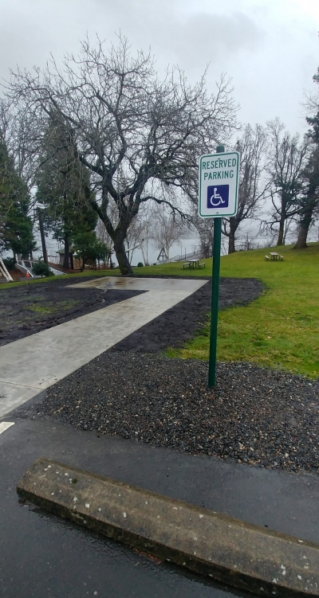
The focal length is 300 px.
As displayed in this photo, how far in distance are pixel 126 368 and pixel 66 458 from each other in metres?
1.60

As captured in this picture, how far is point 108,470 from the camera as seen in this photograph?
2.12 m

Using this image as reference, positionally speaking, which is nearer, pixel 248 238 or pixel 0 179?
pixel 0 179

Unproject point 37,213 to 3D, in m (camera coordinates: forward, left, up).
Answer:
(23.94, 9.92, 6.98)

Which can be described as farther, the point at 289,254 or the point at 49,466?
the point at 289,254

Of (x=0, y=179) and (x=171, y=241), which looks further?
(x=171, y=241)

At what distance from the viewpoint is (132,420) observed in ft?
8.78

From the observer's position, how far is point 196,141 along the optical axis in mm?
11875

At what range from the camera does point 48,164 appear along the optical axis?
1123 centimetres

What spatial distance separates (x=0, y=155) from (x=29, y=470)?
67.6 ft

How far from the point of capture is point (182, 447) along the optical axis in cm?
234

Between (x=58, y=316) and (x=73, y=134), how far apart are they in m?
7.69

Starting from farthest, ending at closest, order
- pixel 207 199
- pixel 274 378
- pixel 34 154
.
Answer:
pixel 34 154, pixel 274 378, pixel 207 199

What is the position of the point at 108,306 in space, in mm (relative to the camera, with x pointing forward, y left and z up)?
(7648, 1312, -207)

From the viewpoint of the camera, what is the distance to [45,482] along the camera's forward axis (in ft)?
6.33

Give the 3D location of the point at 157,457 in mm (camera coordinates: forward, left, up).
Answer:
(2246, 15, -1207)

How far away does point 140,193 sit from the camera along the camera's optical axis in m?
13.4

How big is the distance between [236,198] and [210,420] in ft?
6.53

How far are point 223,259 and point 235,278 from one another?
1316 cm

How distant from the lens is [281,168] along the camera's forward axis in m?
32.0

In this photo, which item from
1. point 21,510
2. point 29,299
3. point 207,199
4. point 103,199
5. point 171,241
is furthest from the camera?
point 171,241

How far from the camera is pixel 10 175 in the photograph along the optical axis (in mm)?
11281

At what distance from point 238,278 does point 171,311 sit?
7486 millimetres
